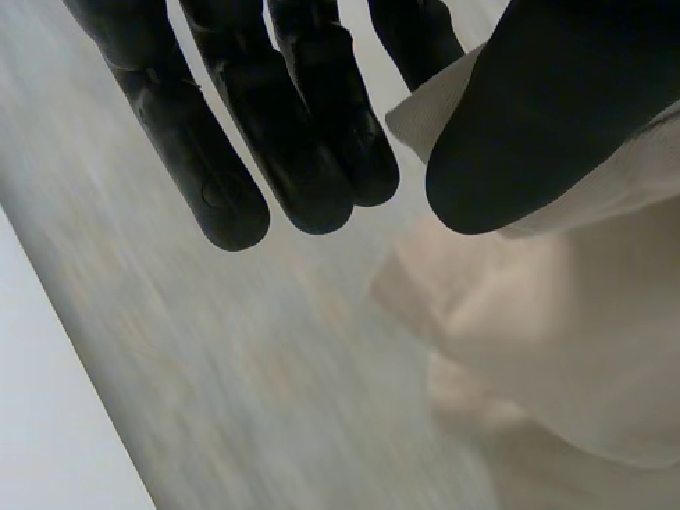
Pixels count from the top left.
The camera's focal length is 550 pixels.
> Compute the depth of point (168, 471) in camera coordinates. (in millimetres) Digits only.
600
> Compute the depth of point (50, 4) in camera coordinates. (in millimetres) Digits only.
704
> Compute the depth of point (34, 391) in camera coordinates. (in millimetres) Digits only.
584
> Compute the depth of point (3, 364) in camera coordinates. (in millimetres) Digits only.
576
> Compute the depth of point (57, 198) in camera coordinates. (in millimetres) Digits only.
670
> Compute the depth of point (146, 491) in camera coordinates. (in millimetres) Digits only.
602
